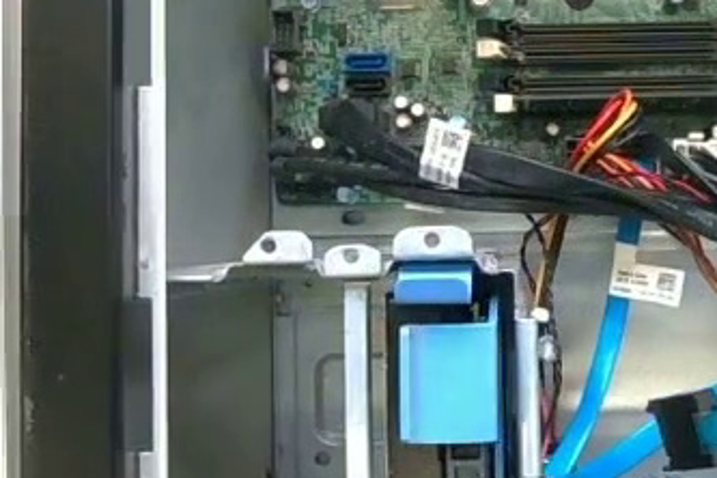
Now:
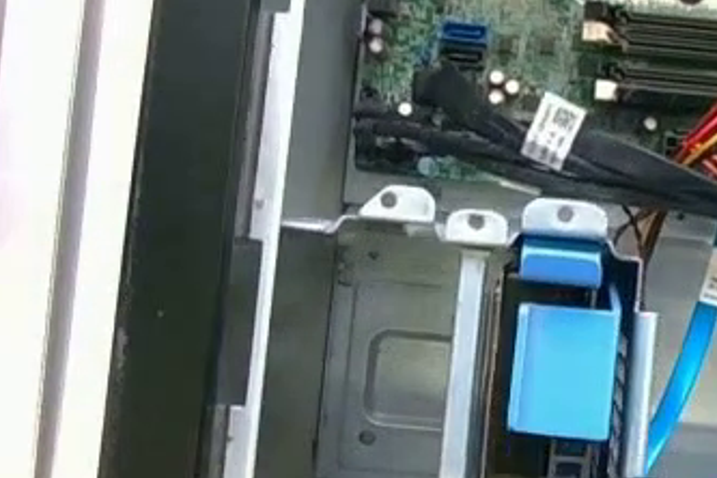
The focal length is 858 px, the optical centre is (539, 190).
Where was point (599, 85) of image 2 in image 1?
[498, 98]
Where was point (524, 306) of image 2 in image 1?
[404, 328]
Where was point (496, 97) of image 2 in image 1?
[403, 122]
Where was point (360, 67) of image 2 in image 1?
[273, 107]
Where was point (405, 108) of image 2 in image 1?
[318, 142]
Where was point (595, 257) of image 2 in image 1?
[465, 275]
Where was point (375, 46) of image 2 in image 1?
[282, 85]
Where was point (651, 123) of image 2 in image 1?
[553, 129]
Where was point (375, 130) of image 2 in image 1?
[287, 167]
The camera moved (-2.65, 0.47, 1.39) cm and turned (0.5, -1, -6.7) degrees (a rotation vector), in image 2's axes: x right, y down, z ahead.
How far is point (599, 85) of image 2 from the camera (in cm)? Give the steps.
Same point in image 1: (498, 98)
Lens distortion: small
Without the rotation = (498, 98) rotated by (-0.5, 1, 6.7) degrees = (524, 102)
Shift in x = 524 - 599 = -75 px
Pixels from centre = 524 - 539 = -15 px
Depth = (focal length * move right - pixels from centre * move ahead) / shift = (858 * (-2.65) - (-15) * 1.39) / (-75) = (-2273.7 - (-20.85)) / (-75) = -2252.85 / (-75) = 30.0 cm
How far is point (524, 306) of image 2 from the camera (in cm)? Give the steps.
Same point in image 1: (404, 328)
Lens distortion: small
Without the rotation = (404, 328) rotated by (-0.5, 1, 6.7) degrees = (404, 319)
Shift in x = 404 - 524 = -120 px
Pixels from centre = 404 - 539 = -135 px
Depth = (focal length * move right - pixels from centre * move ahead) / shift = (858 * (-2.65) - (-135) * 1.39) / (-120) = (-2273.7 - (-187.65)) / (-120) = -2086.05 / (-120) = 17.4 cm
